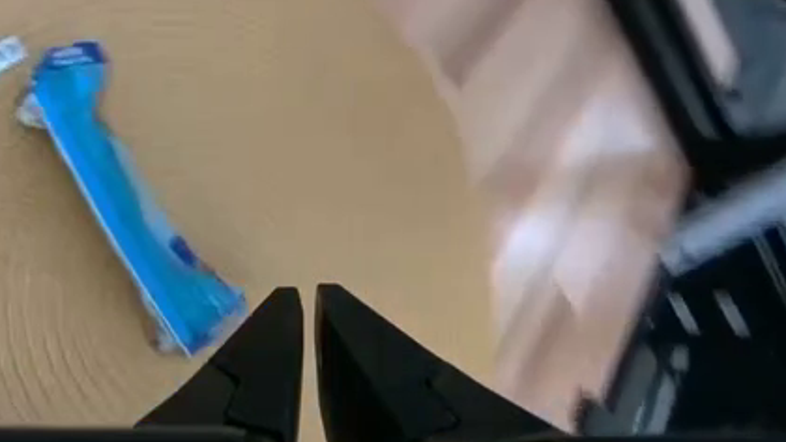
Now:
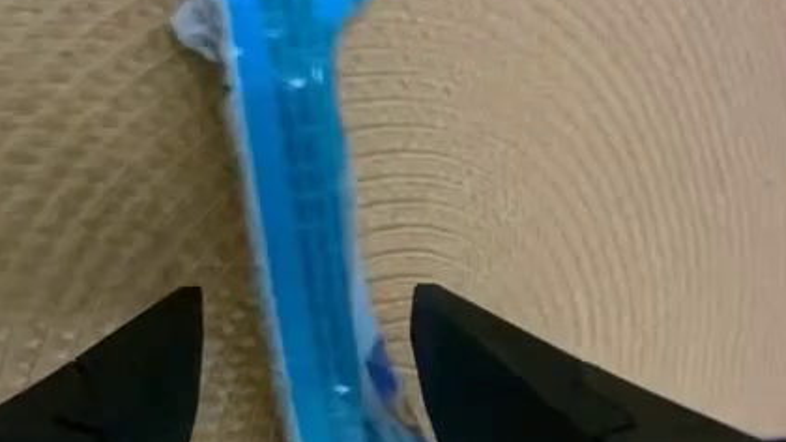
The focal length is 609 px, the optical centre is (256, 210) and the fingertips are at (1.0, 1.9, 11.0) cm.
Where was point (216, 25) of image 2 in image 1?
[37, 112]
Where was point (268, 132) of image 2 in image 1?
[77, 152]
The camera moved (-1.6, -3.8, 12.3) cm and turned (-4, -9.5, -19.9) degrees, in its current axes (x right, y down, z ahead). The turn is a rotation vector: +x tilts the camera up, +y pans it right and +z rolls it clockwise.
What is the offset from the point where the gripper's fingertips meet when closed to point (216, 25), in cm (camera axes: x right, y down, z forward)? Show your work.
Same point in image 1: (37, 112)
Lens distortion: small
Corrected for the turn = (37, 112) rotated by (4, 9.5, 19.9) degrees = (193, 23)
Parallax in x = 193 - 216 = -23 px
Pixels from centre = 193 - 256 = -63 px
Depth = (focal length * move right - pixels from centre * move ahead) / parallax = (609 * (-1.6) - (-63) * 12.3) / (-23) = (-974.4 - (-774.9)) / (-23) = -199.5 / (-23) = 8.7 cm
Right of the camera = (x - centre x) * depth / focal length = (216 - 256) * 8.7 / 609 = -0.6 cm
Down from the camera = (y - centre y) * depth / focal length = (25 - 210) * 8.7 / 609 = -2.6 cm
From the fingertips = (right, down, depth) - fingertips = (-0.6, -2.6, 8.7) - (1.0, 1.9, 11.0) = (-1.6, -4.5, -2.3) cm
Would the fingertips close on that exact spot? no
